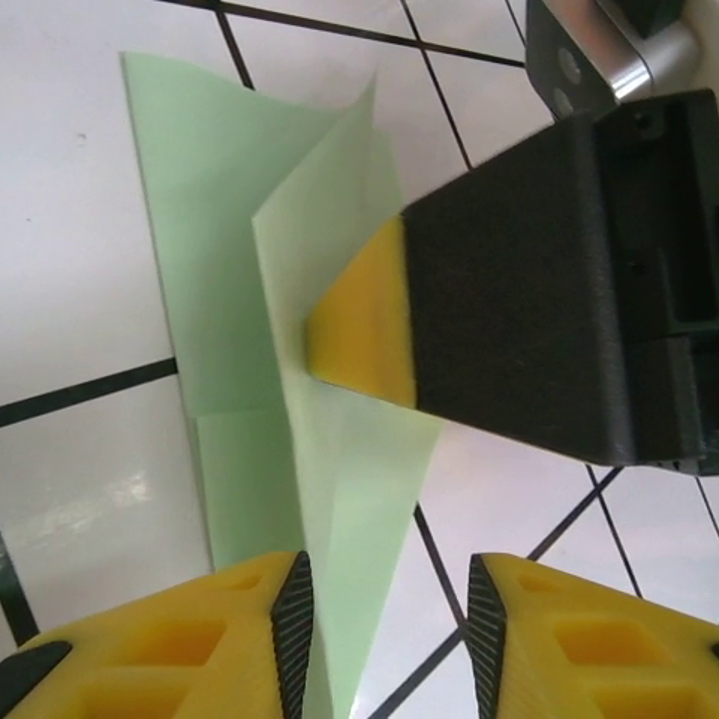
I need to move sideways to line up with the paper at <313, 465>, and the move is 0.020 m left.
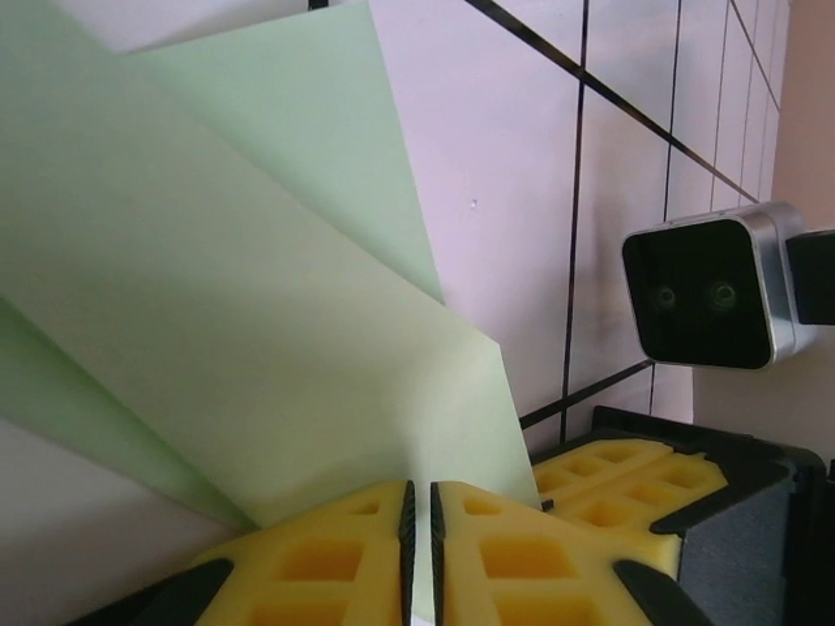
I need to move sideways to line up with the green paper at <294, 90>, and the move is 0.019 m left.
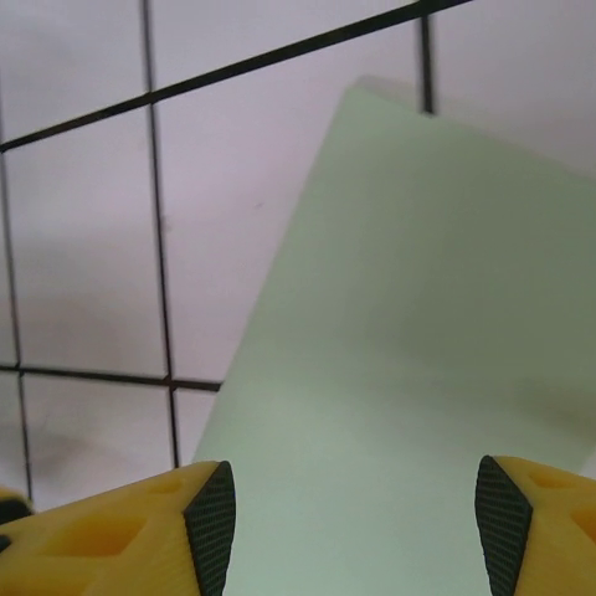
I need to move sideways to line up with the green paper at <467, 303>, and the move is 0.028 m right.
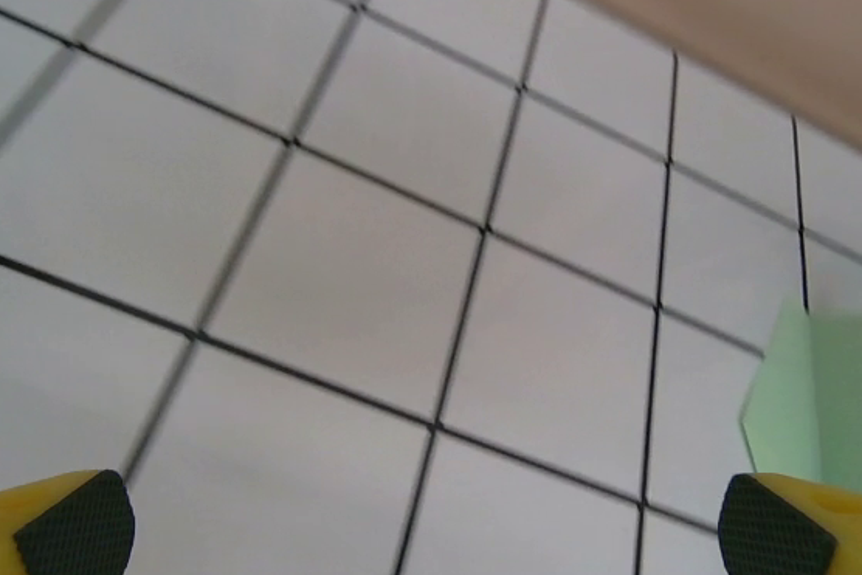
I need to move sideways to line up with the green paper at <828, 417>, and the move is 0.214 m right.
